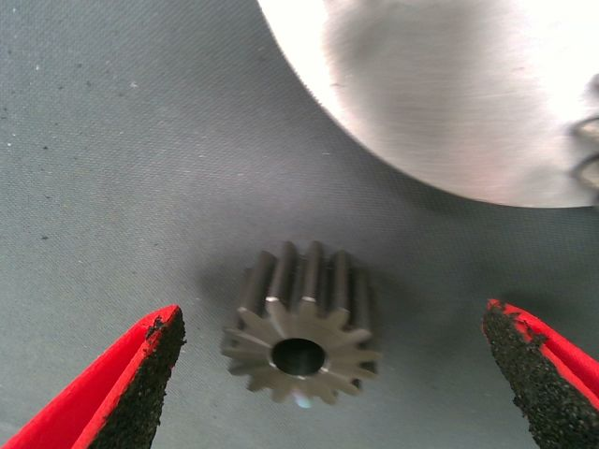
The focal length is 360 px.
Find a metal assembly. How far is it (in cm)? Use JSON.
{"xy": [285, 353], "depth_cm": 9.8}
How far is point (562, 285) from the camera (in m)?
0.103
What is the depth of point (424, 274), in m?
0.106
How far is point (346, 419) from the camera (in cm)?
14.4
